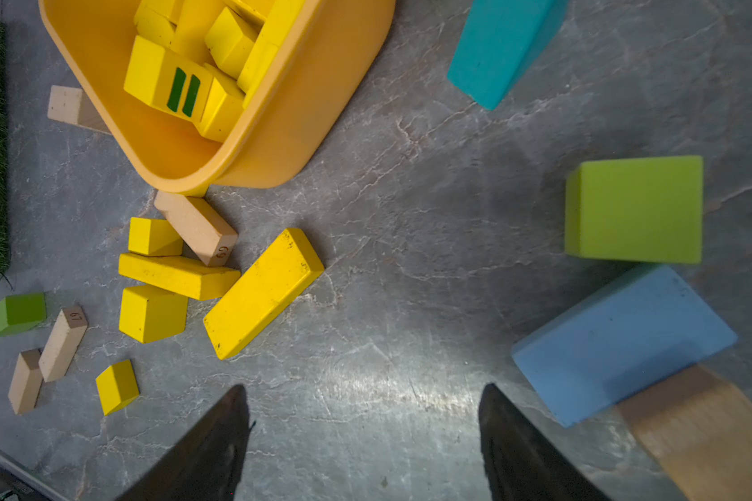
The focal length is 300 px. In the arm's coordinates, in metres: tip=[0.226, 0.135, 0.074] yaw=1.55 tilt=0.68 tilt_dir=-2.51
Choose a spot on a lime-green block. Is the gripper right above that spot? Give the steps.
Lime-green block: pixel (632, 201)
Where the gripper would land: (417, 348)
Gap right in the image ≈ 0.077 m
Gap up in the image ≈ 0.061 m
Image right, in the arm's axes = (cos(yaw), sin(yaw)) = (cos(1.55), sin(1.55)) = (0.021, 1.000)
Image up, in the arm's axes = (-sin(yaw), cos(yaw)) = (-1.000, 0.021)
Move = gap right · image right + gap up · image up = 0.077 · (0.021, 1.000) + 0.061 · (-1.000, 0.021) = (-0.059, 0.078) m
Target = tip + move = (0.226, 0.135) + (-0.059, 0.078) = (0.167, 0.213) m
Distance to move = √((-0.059)² + 0.078²) = 0.098 m
Lined up (within 0.02 m)? 0.098 ≥ 0.02, so no
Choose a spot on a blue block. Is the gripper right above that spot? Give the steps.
Blue block: pixel (644, 328)
Where the gripper would land: (417, 348)
Gap right in the image ≈ 0.083 m
Gap up in the image ≈ 0.022 m
Image right, in the arm's axes = (cos(yaw), sin(yaw)) = (cos(1.55), sin(1.55)) = (0.021, 1.000)
Image up, in the arm's axes = (-sin(yaw), cos(yaw)) = (-1.000, 0.021)
Move = gap right · image right + gap up · image up = 0.083 · (0.021, 1.000) + 0.022 · (-1.000, 0.021) = (-0.020, 0.083) m
Target = tip + move = (0.226, 0.135) + (-0.020, 0.083) = (0.206, 0.218) m
Distance to move = √((-0.020)² + 0.083²) = 0.085 m
Lined up (within 0.02 m)? 0.085 ≥ 0.02, so no
